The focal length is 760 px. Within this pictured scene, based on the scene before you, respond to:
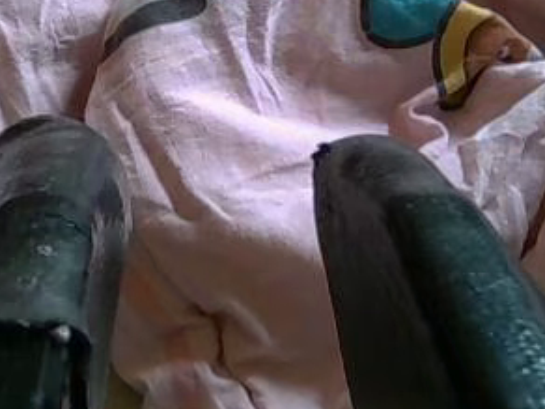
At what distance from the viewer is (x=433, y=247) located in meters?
0.069

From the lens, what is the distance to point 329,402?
0.305 metres

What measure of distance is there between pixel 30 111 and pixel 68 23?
0.042m

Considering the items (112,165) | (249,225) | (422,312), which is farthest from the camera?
(249,225)

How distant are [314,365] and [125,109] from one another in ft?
0.410

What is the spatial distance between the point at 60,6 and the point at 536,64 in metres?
0.212

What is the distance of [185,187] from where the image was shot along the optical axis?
0.283 m

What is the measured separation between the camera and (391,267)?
0.073 meters

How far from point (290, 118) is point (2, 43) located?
13.1cm

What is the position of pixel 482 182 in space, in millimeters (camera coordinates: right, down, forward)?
(82, -9, 302)

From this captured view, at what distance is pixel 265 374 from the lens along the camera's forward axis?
0.304 metres

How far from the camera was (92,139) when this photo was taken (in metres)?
0.090

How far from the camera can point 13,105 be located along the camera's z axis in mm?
314

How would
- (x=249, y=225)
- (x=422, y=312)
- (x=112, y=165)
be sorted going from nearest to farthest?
(x=422, y=312)
(x=112, y=165)
(x=249, y=225)

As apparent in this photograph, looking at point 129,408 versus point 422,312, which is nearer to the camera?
point 422,312

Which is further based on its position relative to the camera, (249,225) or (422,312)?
(249,225)

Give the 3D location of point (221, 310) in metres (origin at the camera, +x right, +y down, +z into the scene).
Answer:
(-0.021, 0.041, 0.298)

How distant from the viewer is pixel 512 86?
327 mm

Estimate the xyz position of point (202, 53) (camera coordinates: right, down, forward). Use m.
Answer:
(-0.029, -0.062, 0.300)

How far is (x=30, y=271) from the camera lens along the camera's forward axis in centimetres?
6.2

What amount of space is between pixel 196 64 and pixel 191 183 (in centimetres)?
5.1

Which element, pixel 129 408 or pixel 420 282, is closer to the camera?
pixel 420 282
